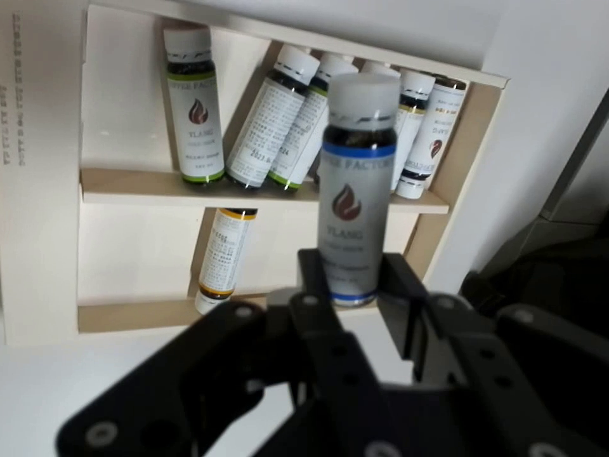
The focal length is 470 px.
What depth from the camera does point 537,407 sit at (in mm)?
84

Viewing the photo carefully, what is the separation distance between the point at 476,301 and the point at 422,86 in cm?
22.8

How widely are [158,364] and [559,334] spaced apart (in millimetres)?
95

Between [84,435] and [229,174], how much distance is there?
0.192m

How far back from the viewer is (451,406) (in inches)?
3.69

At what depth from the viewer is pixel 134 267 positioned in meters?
0.279

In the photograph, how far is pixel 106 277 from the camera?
0.898ft

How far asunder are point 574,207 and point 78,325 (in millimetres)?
435

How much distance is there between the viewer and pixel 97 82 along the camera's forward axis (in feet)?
0.716

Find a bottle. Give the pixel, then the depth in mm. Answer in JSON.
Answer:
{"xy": [354, 184], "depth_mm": 147}

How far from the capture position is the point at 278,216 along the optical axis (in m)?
0.305

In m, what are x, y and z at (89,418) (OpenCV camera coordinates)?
(-0.039, 0.035, 0.082)

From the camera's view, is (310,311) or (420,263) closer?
(310,311)

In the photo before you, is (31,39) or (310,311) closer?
(310,311)

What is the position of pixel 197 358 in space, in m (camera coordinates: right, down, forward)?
(-0.023, 0.028, 0.099)

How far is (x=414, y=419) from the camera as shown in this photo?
89mm

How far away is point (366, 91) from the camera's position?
0.445 ft

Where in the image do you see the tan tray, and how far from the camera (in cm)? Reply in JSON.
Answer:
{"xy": [39, 190], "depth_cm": 20.8}

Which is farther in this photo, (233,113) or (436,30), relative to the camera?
(436,30)
